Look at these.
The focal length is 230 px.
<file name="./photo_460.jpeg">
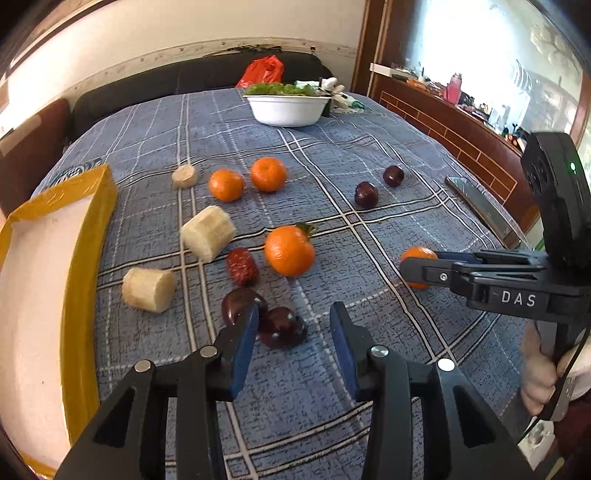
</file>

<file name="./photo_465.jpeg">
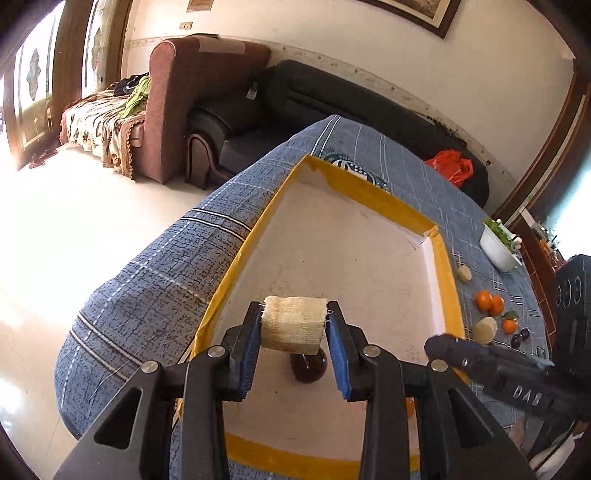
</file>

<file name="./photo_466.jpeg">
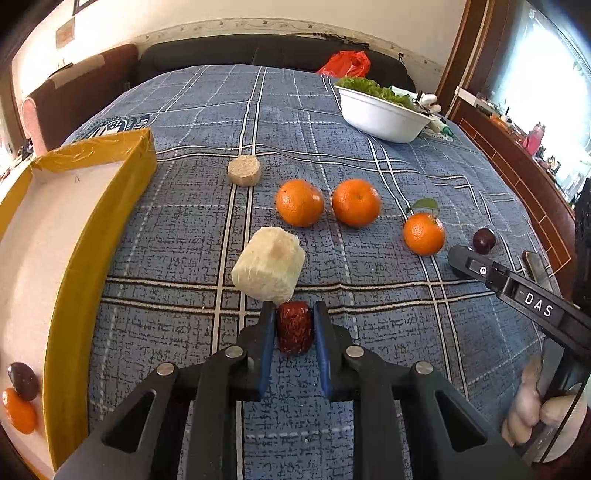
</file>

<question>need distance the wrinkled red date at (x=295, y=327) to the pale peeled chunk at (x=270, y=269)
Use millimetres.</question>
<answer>32 mm</answer>
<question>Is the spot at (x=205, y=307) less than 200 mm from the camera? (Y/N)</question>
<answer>Y</answer>
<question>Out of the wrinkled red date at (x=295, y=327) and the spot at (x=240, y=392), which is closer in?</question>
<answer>The spot at (x=240, y=392)</answer>
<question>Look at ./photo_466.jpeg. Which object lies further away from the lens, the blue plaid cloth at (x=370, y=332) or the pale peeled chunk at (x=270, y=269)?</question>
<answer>The blue plaid cloth</answer>
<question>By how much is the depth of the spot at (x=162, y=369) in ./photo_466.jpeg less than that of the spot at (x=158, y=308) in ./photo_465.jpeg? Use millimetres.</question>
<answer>76 mm</answer>
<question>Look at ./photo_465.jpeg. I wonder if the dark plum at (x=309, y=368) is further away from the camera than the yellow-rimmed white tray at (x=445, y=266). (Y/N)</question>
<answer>N</answer>
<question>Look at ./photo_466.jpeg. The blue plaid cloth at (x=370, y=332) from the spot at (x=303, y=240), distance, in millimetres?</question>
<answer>78 mm</answer>
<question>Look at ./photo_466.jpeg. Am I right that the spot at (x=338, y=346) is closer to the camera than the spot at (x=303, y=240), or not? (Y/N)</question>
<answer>Y</answer>
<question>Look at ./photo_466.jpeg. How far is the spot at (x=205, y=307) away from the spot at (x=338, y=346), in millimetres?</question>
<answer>81 mm</answer>
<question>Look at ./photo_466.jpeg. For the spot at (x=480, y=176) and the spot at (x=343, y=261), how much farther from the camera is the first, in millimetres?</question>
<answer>137 mm</answer>
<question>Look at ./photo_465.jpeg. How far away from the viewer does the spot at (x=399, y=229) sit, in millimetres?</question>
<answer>322 mm</answer>
